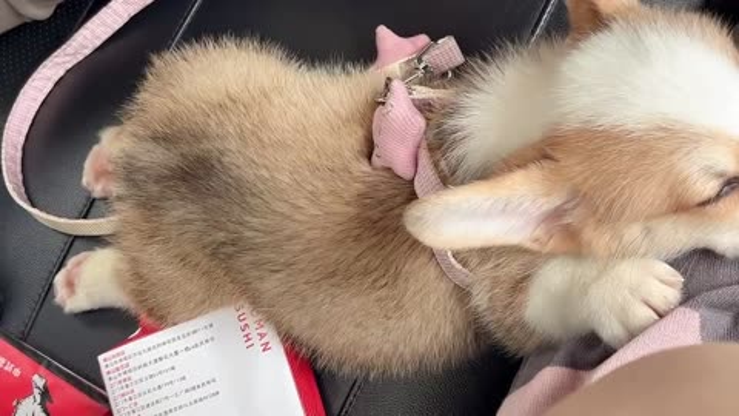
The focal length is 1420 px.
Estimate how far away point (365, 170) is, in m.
0.779
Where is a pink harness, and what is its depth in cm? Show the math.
Location: (410, 119)
Endpoints: (404, 39), (450, 279)
Apparent size = sqrt((450 - 404)**2 + (279 - 39)**2) = 244 px
Physical size ~ 13.0 cm
Depth = focal length * physical size / apparent size = 1420 * 13.0 / 244 = 75.7 cm
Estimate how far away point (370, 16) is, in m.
0.869
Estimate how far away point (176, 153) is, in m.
0.812
